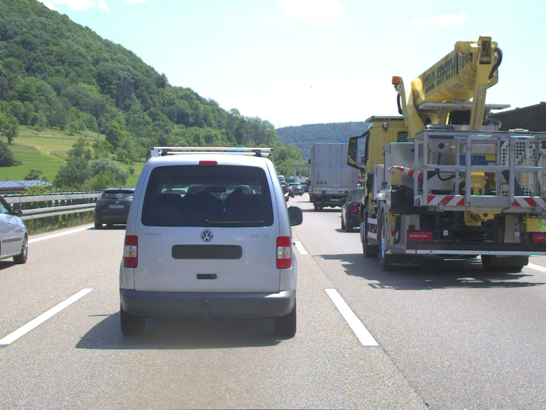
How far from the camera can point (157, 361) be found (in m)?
10.1

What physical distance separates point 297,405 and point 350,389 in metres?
0.77

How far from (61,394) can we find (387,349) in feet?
12.1

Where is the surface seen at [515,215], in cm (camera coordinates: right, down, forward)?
(394, 17, 1909)

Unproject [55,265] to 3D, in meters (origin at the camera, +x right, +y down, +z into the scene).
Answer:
(-3.99, 1.11, 21.36)

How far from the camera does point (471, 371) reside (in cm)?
952

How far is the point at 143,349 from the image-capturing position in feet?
35.3

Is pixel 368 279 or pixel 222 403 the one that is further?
pixel 368 279

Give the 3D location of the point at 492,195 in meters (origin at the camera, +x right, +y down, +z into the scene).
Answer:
(3.39, -0.14, 18.07)

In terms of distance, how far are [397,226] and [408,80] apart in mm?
5538

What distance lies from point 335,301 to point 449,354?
15.5 ft

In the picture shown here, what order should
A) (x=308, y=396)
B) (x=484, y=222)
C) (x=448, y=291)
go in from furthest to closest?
(x=484, y=222)
(x=448, y=291)
(x=308, y=396)

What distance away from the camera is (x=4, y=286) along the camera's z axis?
56.6ft

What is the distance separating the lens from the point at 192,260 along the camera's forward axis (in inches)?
421

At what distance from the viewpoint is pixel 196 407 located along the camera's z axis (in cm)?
797

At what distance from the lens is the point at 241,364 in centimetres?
993

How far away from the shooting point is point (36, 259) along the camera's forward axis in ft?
75.5

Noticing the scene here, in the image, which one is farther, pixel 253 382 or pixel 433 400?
pixel 253 382

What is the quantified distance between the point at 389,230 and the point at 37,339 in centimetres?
1100

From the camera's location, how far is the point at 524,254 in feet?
58.0

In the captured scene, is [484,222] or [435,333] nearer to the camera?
[435,333]

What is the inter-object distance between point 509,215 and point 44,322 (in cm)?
778

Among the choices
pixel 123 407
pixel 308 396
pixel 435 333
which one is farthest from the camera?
pixel 435 333
